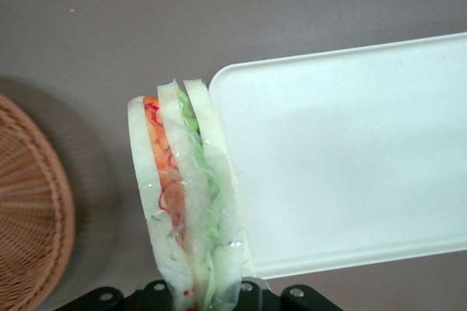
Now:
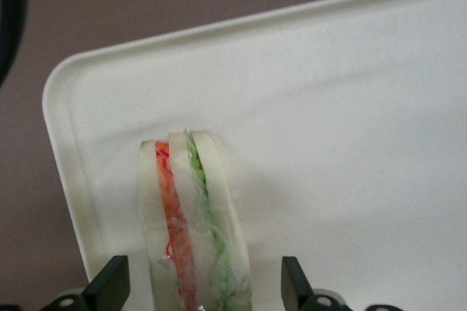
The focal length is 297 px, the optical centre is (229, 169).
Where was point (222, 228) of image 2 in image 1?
moved
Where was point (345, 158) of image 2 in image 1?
[371, 132]
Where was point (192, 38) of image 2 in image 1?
[293, 60]
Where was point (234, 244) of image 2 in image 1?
moved
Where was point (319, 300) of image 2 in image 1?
on the gripper
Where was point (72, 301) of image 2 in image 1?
on the gripper
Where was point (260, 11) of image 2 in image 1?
[331, 48]
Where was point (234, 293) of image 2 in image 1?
moved
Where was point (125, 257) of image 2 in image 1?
on the gripper
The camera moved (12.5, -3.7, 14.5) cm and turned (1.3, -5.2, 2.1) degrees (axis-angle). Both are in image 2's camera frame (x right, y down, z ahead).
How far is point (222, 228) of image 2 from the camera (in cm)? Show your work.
Same point in image 1: it moved, so can't triangulate
Estimated depth ≈ 15.1 cm
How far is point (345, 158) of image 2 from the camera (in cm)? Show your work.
Same point in image 1: (371, 132)
Lens distortion: small
Without the rotation = (371, 132) rotated by (-1.3, 5.2, -2.1) degrees = (404, 131)
Shift in x = 404 − 345 = 59 px
Pixels from centre = 404 − 229 = 175 px
Depth = (focal length × move right − pixels from centre × move ahead) / shift = (297 × 12.5 − 175 × 14.5) / 59 = (3712.5 − 2537.5) / 59 = 1175 / 59 = 19.9 cm
